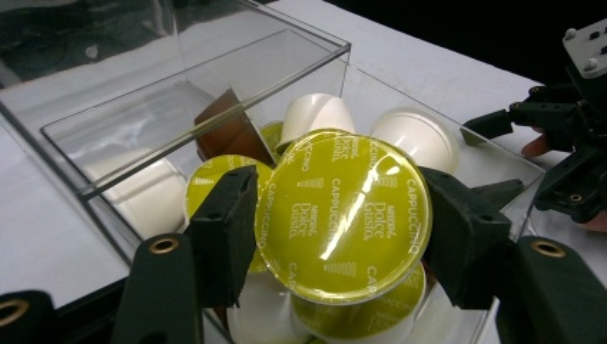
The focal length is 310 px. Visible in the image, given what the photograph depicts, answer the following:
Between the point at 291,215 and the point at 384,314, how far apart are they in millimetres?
56

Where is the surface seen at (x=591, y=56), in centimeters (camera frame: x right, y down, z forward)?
(19.6, -7.8, 21.0)

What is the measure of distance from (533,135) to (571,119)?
9.7 centimetres

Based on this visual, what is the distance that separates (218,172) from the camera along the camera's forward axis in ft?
0.421

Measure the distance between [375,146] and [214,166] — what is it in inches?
2.90

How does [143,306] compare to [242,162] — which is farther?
[242,162]

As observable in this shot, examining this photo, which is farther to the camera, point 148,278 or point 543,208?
point 543,208

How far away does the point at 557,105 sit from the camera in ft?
0.881

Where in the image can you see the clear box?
(215, 92)

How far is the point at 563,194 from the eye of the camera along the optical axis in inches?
8.69

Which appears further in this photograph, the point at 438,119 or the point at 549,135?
the point at 549,135

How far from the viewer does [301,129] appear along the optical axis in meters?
0.176

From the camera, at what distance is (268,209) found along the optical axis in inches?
3.52

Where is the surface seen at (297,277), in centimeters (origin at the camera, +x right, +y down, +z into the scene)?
(-0.2, 2.8, 8.2)

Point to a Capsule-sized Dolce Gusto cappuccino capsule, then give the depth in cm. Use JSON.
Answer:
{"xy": [344, 215], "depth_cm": 8.4}

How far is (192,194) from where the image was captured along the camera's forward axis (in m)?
0.120

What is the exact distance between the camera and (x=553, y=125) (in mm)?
274

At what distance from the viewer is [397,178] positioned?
3.34 inches

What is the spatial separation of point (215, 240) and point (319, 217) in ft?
0.094
